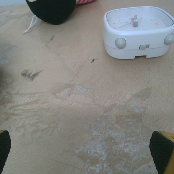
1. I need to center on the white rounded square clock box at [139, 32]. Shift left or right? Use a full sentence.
Measured against the claw, the white rounded square clock box at [139, 32] lies right.
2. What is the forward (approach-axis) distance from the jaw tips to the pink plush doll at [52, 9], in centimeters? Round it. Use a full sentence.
Only counting the approach direction, the pink plush doll at [52, 9] is forward of the fingertip plane by 22 cm.
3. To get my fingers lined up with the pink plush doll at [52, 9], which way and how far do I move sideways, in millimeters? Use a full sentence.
The arm's lateral step to align the jaws with the pink plush doll at [52, 9] is 51 mm to the left.
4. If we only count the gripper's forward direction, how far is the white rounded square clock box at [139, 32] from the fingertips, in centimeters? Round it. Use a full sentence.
Along the gripper's pointing direction, the white rounded square clock box at [139, 32] lies ahead of the fingertips by 11 cm.
